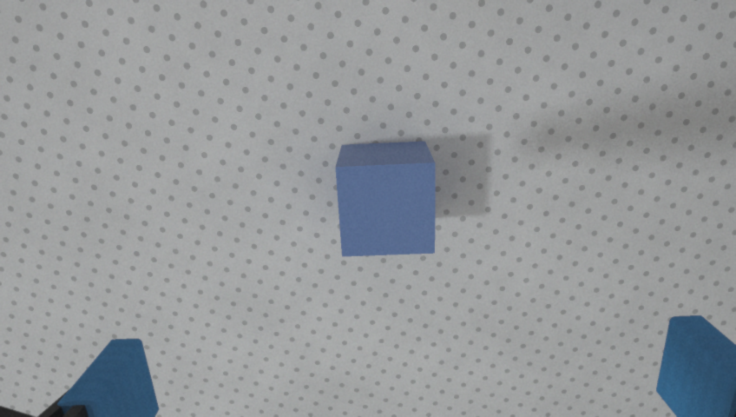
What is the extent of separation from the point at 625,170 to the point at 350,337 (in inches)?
7.30

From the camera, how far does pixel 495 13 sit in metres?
0.232

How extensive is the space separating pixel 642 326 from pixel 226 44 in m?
0.289

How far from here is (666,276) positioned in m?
0.280

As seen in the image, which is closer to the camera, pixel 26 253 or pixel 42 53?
pixel 42 53

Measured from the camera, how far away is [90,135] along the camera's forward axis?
0.838 ft

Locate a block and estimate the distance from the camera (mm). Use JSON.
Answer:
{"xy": [386, 199], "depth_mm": 219}

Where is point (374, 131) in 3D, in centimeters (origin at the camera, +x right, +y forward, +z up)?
(0.3, 25.3, 4.1)

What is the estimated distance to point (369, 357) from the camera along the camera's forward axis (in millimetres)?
303

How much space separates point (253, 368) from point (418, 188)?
0.570ft

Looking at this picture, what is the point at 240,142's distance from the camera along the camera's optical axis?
0.839 ft

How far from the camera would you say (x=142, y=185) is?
265 mm

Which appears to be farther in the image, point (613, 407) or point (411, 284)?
point (613, 407)

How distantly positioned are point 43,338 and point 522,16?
338 mm

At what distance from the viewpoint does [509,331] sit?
0.295 m

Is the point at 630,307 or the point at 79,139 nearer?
the point at 79,139

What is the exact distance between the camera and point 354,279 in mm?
284

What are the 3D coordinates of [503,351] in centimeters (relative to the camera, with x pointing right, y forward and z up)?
(8.5, 30.0, -9.0)
